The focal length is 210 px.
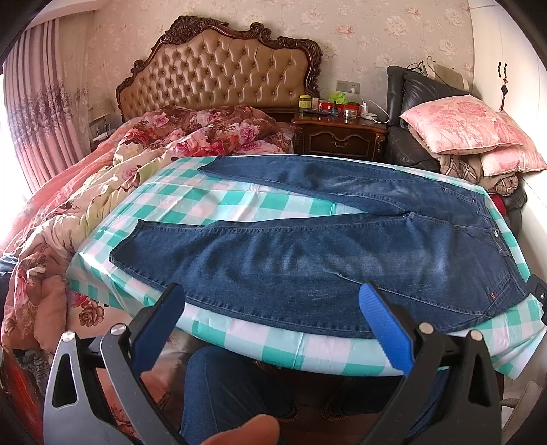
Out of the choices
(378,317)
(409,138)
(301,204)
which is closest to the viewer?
(378,317)

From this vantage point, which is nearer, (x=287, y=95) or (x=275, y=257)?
(x=275, y=257)

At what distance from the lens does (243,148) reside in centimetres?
105.5

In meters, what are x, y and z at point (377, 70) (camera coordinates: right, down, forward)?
(0.760, -1.125, 1.076)

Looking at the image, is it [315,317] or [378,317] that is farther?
[315,317]

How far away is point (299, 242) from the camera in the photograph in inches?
13.84

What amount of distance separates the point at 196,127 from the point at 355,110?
101.5cm

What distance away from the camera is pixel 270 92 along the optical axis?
1.320m

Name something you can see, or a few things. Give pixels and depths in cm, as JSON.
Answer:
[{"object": "bed", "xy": [102, 178], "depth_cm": 63.3}, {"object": "checked table", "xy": [239, 205], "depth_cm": 47.1}]

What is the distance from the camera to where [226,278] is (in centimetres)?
31.3

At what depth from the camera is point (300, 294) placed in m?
0.281

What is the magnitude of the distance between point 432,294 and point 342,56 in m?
1.583

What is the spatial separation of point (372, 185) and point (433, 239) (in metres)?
0.232

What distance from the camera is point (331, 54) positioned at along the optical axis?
1.093 meters

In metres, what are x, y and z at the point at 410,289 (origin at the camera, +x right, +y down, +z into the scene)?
(0.209, 0.095, 0.259)

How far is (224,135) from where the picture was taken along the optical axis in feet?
3.089

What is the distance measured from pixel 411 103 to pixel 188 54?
1671 mm

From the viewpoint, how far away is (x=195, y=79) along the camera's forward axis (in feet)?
4.348
